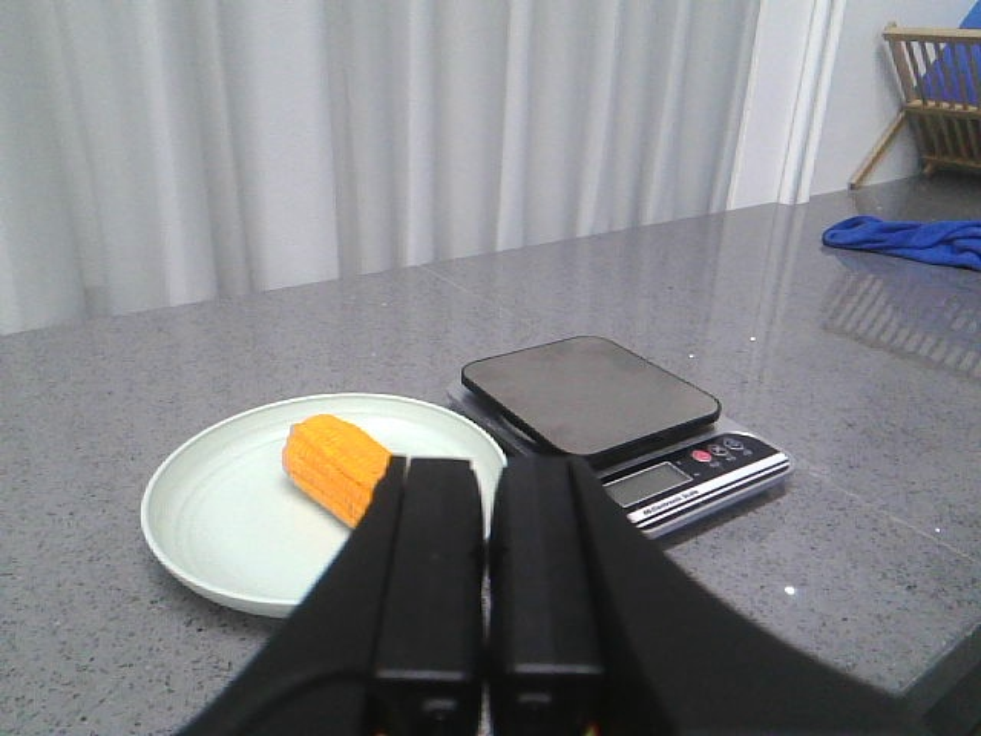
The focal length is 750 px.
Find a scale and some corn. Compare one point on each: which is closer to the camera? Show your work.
Scale: pixel (669, 459), depth ≈ 46.2 cm
Corn: pixel (334, 460), depth ≈ 41.3 cm
Compare the depths: 41.3 < 46.2
Closer to the camera: corn
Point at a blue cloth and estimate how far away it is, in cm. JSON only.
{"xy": [944, 244], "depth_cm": 95.1}
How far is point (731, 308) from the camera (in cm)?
77.6
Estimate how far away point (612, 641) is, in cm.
7.5
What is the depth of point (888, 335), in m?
0.720
